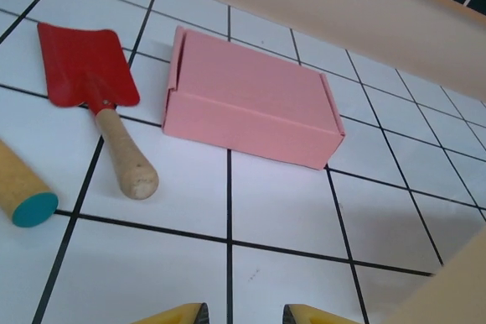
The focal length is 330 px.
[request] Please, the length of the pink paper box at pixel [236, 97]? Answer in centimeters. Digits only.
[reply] 15.3
